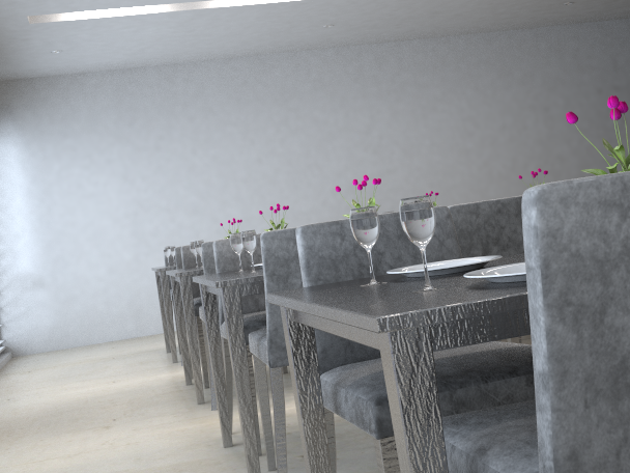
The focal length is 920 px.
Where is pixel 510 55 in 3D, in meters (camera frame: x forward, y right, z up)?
(9.39, 2.02, 1.87)

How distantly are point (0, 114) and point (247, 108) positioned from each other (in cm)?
229

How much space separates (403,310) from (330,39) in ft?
25.2

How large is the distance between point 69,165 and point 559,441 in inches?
311

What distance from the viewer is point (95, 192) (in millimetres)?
8452

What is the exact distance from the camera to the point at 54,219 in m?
8.37

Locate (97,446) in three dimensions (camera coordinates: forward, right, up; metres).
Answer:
(3.82, -0.89, -0.85)

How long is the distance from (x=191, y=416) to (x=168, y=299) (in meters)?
2.09

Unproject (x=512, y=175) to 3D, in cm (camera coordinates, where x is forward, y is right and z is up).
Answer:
(936, 201, 62)

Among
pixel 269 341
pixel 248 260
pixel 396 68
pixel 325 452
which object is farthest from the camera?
pixel 396 68

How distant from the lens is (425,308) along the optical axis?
1.12 meters

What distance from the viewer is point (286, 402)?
4.19 m

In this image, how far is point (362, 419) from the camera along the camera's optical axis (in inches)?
65.5

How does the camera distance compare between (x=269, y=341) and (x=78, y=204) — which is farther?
(x=78, y=204)

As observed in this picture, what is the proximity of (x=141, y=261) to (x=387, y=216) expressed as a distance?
668 cm

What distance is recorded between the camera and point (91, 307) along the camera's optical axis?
27.6 feet

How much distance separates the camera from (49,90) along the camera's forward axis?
8375 mm

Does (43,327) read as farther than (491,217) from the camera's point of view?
Yes

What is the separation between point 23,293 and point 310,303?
7.34 m

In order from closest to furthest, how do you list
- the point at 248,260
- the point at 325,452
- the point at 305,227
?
the point at 325,452, the point at 305,227, the point at 248,260

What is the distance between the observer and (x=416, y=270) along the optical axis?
1.79m

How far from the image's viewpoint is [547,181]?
9.44 m

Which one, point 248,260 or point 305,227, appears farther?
point 248,260
